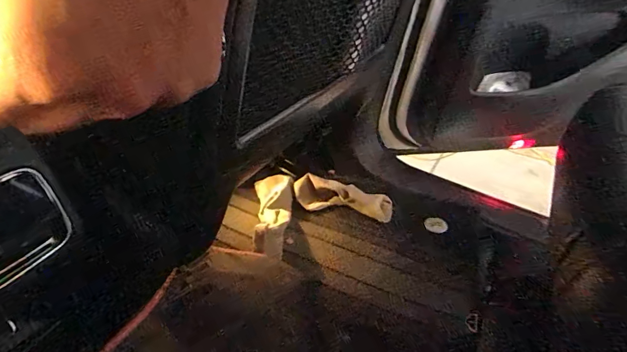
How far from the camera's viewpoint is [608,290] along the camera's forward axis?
59.1cm

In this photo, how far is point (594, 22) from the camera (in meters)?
0.824

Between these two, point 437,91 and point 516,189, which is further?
point 516,189

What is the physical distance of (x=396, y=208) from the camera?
0.798 metres

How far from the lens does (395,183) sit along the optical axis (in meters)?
0.854

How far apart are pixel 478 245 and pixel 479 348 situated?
212mm

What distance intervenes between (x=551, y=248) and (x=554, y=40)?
0.475 m

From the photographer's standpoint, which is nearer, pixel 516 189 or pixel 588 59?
pixel 588 59

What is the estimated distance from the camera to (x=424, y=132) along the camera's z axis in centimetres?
91.1

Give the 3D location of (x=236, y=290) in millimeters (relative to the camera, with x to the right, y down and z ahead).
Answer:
(-112, 165, 564)

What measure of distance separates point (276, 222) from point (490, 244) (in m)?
0.400

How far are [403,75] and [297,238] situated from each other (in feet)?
1.524

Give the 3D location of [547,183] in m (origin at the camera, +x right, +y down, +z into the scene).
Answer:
(1.042, 0.032, 1.736)

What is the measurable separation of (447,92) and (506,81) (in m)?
0.189

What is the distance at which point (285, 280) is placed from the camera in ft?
2.013

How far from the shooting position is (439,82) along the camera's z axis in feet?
2.764

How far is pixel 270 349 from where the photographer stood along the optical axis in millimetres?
524

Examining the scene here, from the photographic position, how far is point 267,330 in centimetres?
54.2

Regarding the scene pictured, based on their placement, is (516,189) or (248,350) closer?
(248,350)

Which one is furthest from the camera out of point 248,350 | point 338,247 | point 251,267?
point 338,247

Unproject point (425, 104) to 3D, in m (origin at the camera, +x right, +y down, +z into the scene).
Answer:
(0.253, -0.162, 0.881)

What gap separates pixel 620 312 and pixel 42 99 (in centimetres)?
73.3

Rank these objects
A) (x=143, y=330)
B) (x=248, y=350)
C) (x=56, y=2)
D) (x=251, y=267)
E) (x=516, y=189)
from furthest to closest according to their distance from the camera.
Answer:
(x=516, y=189) > (x=251, y=267) > (x=248, y=350) > (x=143, y=330) > (x=56, y=2)
